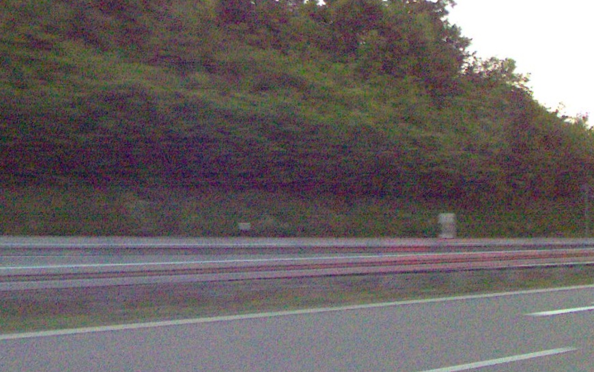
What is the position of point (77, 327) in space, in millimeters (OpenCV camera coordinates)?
(-2915, 1806, 8604)

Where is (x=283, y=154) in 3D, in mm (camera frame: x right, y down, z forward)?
(-676, -1314, 29819)

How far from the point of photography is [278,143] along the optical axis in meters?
29.5

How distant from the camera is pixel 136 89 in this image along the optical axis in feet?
83.6

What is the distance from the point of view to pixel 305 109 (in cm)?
3108

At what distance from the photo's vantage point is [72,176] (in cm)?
2402

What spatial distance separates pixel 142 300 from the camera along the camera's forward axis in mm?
10774

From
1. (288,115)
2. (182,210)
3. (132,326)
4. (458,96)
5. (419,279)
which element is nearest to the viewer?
(132,326)

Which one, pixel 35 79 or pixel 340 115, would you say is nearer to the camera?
pixel 35 79

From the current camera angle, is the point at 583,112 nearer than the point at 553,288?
No

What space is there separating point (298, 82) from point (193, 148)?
9.30 metres

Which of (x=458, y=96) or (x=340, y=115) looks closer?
(x=340, y=115)

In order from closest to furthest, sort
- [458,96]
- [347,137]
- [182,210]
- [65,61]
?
1. [65,61]
2. [182,210]
3. [347,137]
4. [458,96]

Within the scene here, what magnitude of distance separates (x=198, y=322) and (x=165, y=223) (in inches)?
597

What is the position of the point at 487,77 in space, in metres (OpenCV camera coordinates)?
(13.99, -7.66, 52.44)

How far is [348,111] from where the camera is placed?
33.7 meters

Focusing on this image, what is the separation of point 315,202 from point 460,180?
10678mm

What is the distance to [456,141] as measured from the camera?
38.1 metres

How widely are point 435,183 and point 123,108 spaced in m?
18.0

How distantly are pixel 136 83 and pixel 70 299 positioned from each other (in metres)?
15.8

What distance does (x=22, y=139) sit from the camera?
72.1ft

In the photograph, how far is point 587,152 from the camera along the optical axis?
45.4 metres

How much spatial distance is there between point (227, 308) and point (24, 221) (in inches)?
499
